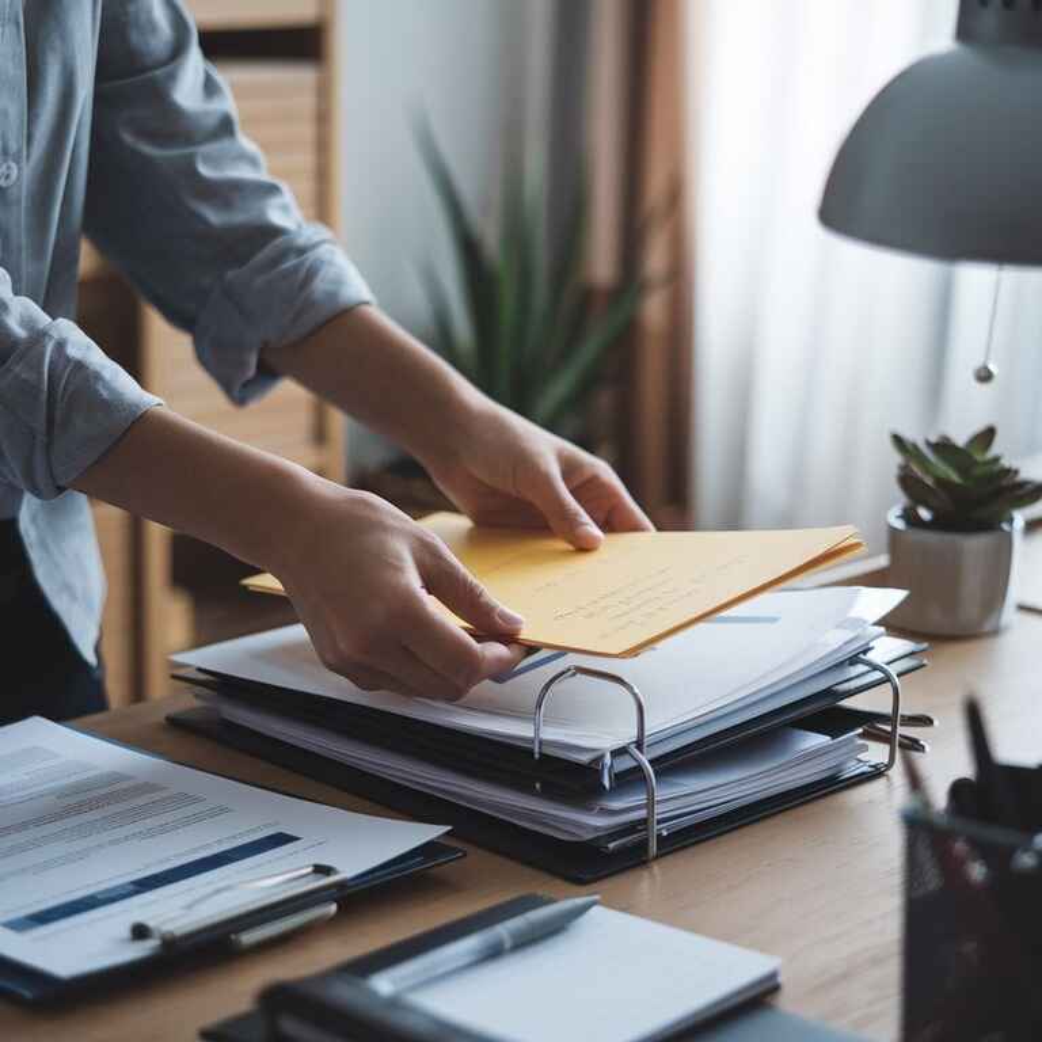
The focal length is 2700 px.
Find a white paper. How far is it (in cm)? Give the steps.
Position in the image: (581, 706)
Edges: (179, 662), (879, 630)
Apparent size = √((879 − 179)² + (662 − 630)²) = 701 px
Physical size ≈ 31.7 cm
Depth = focal length × physical size / apparent size = 2700 × 31.7 / 701 = 122.1 cm
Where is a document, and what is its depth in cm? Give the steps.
Position in the image: (626, 578)
Edges: (246, 584), (859, 551)
Apparent size = √((859 − 246)² + (584 − 551)²) = 614 px
Physical size ≈ 28.0 cm
Depth = focal length × physical size / apparent size = 2700 × 28.0 / 614 = 123.1 cm
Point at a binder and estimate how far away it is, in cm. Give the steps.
Position in the image: (547, 845)
Edges: (172, 721), (889, 769)
Apparent size = √((889 − 172)² + (769 − 721)²) = 719 px
Physical size ≈ 31.0 cm
Depth = focal length × physical size / apparent size = 2700 × 31.0 / 719 = 116.4 cm
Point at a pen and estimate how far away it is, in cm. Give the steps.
Position in the image: (482, 946)
Edges: (371, 987), (599, 900)
Apparent size = √((599 − 371)² + (987 − 900)²) = 244 px
Physical size ≈ 9.1 cm
Depth = focal length × physical size / apparent size = 2700 × 9.1 / 244 = 100.7 cm
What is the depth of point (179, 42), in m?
1.480
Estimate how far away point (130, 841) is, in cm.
111.3
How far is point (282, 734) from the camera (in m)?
1.240
